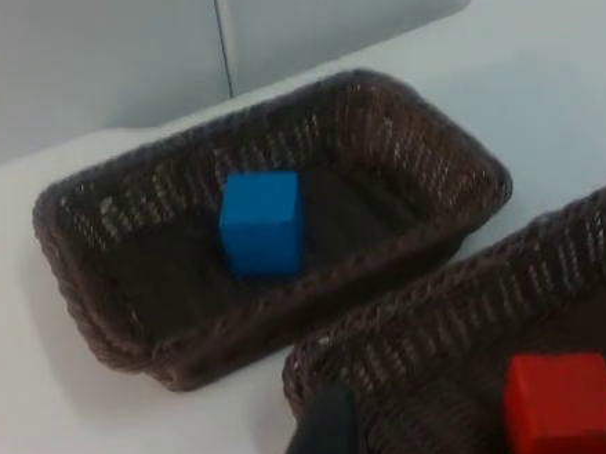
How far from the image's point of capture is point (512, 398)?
0.461 m

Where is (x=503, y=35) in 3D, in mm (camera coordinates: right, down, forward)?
(195, -187, 825)

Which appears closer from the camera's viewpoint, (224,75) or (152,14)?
(152,14)

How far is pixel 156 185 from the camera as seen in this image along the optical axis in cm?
62.0

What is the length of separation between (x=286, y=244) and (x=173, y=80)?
0.280 metres

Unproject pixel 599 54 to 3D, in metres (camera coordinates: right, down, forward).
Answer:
(0.274, -0.160, 0.787)

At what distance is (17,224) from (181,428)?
251 millimetres

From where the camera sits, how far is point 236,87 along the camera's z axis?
0.816 meters

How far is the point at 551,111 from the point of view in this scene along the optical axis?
0.729 m

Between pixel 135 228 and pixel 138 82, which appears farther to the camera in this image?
pixel 138 82

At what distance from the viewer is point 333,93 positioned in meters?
0.660

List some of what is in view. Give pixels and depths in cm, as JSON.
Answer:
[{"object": "red cube", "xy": [563, 418], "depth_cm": 43.2}, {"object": "blue cube", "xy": [262, 221], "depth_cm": 54.9}]

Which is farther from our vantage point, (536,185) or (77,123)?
(77,123)

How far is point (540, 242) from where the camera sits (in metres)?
0.529

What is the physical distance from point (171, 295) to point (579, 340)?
0.877 ft

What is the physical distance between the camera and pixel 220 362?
1.725ft

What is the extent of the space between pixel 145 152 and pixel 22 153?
184 millimetres

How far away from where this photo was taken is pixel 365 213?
24.70 inches
